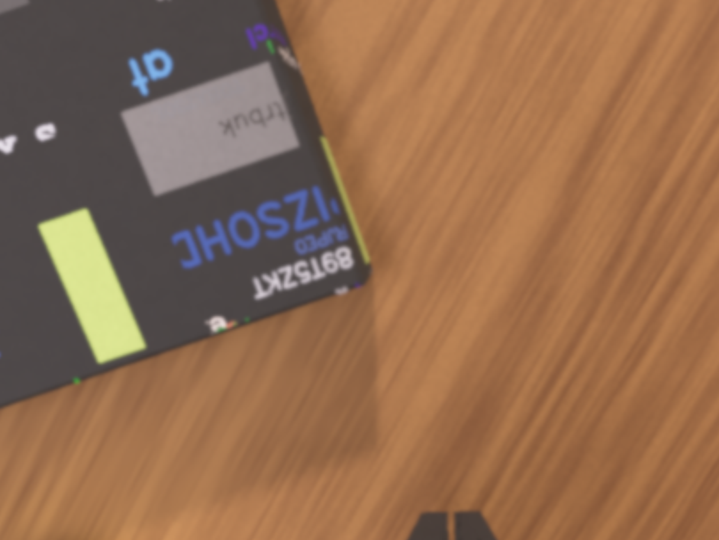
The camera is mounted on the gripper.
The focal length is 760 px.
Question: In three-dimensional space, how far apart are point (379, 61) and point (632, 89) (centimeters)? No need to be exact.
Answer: 5cm

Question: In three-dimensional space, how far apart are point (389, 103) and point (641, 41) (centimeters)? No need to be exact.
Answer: 5cm

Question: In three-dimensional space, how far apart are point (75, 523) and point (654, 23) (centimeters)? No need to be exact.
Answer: 14cm

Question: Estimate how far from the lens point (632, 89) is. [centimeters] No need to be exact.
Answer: 13cm

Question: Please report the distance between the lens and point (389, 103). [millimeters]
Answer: 138mm

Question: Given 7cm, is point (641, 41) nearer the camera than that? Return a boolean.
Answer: false

